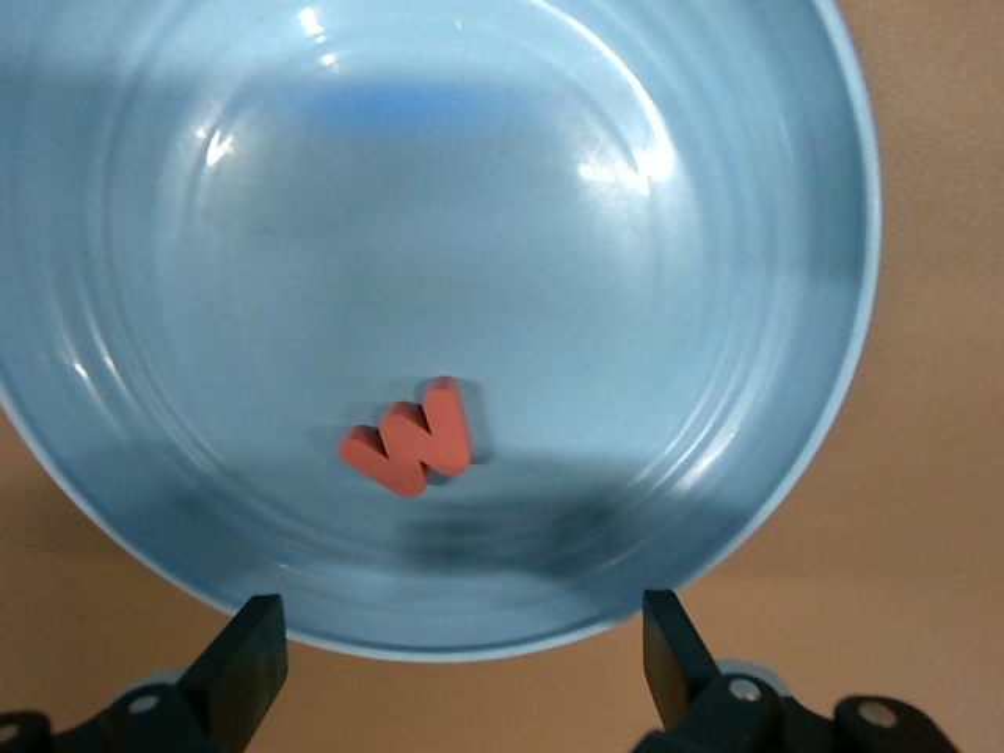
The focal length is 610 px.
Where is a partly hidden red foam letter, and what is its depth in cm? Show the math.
Pixel: (416, 440)
Opposite edges: (365, 474), (463, 417)
Size in pixels = √((463 − 365)² + (474 − 417)²) = 113 px
True size ≈ 3.1 cm
Distance from the camera = focal length × true size / size in pixels = 610 × 3.1 / 113 = 16.7 cm
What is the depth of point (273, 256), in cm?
14.8
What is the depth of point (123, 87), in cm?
13.1
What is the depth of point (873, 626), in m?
0.190
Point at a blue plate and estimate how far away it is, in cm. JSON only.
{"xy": [287, 212], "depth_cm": 14.4}
